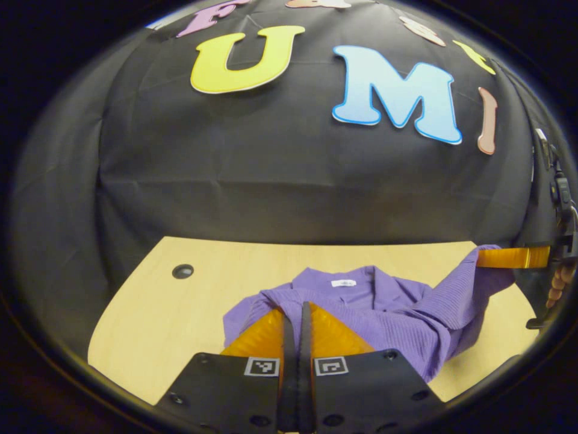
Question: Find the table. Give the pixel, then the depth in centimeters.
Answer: (x=164, y=313), 29.6 centimeters

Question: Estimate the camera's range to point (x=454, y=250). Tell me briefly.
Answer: The camera is separated from point (x=454, y=250) by 50.5 centimeters.

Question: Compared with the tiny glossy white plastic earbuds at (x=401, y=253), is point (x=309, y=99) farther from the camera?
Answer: I can't see the tiny glossy white plastic earbuds here.

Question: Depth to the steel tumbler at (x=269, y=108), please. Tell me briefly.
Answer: I can't find the steel tumbler in this picture.

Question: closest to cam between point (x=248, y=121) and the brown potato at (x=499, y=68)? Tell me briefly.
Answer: I can't tell, because I don't see any brown potato.

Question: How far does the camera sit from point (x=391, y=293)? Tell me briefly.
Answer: The camera is separated from point (x=391, y=293) by 35.4 centimeters.

